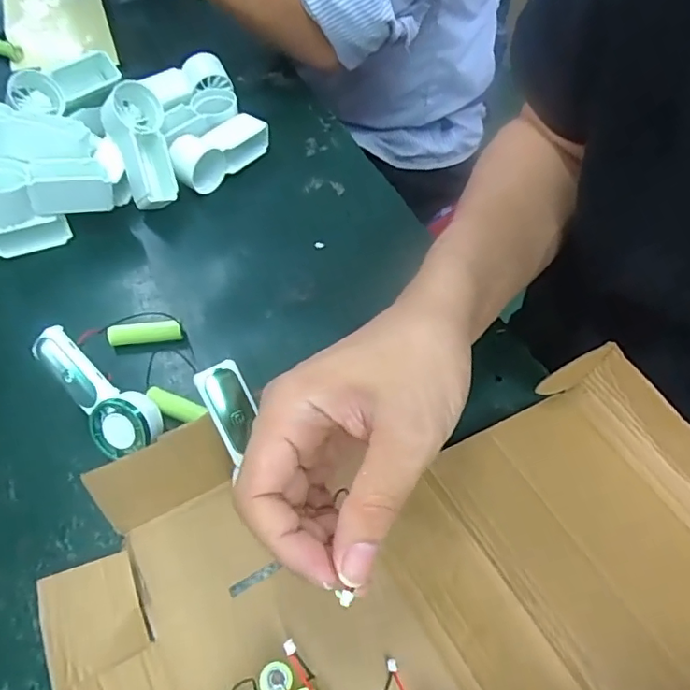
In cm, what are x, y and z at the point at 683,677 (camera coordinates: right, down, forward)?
(16.7, 16.3, 26.8)

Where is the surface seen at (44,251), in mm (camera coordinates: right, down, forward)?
(-238, -74, 432)

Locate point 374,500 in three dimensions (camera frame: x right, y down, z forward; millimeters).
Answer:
(12, 61, 214)

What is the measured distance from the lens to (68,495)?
1.070 ft

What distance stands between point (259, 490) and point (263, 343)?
0.191 meters

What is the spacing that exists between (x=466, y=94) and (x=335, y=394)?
593 millimetres

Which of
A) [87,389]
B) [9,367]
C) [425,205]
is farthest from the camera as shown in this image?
[425,205]

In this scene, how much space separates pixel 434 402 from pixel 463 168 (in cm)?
62.5

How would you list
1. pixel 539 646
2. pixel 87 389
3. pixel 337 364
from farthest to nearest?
pixel 87 389
pixel 539 646
pixel 337 364

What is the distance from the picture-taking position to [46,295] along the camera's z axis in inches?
16.14

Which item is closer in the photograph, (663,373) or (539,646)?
(539,646)

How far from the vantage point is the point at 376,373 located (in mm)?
222

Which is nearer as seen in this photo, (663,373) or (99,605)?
(99,605)

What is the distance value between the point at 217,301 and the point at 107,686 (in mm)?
245

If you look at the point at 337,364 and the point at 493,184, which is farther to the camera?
the point at 493,184

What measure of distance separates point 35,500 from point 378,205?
33.0cm

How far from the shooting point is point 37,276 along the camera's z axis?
0.420 m

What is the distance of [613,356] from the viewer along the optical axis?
33.9 centimetres

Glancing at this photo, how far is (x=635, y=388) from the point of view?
13.04 inches

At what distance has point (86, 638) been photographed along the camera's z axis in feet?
0.894

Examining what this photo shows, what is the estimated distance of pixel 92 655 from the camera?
0.272 meters

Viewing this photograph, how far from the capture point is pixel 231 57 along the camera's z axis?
2.173 feet

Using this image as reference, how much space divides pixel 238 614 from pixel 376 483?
0.467 feet
